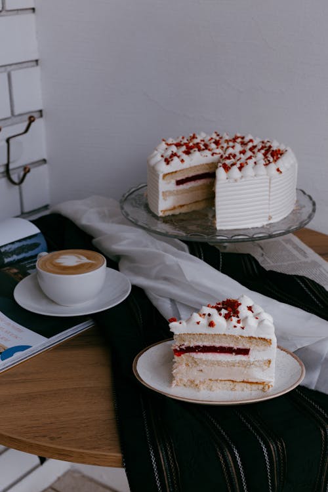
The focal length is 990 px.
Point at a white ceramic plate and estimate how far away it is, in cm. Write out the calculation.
Position in the image: (162, 378)
Opposite edges: (133, 371), (298, 383)
Apparent span = sqrt((298 - 133)^2 + (383 - 371)^2) = 165 px
True span ≈ 19.3 cm
Depth = focal length * true span / apparent span = 990 * 19.3 / 165 = 115.8 cm
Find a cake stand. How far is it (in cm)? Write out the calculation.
Position in the image: (206, 220)
Opposite edges: (123, 214), (307, 223)
Apparent span = sqrt((307 - 123)^2 + (223 - 214)^2) = 184 px
True span ≈ 28.3 cm
Depth = focal length * true span / apparent span = 990 * 28.3 / 184 = 152.3 cm
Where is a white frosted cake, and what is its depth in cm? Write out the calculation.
Position in the image: (223, 179)
Opposite edges: (147, 172), (295, 184)
Apparent span = sqrt((295 - 147)^2 + (184 - 172)^2) = 148 px
True span ≈ 23.1 cm
Depth = focal length * true span / apparent span = 990 * 23.1 / 148 = 154.5 cm
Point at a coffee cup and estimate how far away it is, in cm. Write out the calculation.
Position in the image: (71, 275)
Opposite edges: (37, 275), (105, 275)
Apparent span = 105 - 37 = 68 px
True span ≈ 9.0 cm
Depth = focal length * true span / apparent span = 990 * 9.0 / 68 = 131.0 cm
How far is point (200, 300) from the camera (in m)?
1.305
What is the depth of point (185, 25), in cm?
168.1
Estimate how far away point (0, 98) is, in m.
1.787
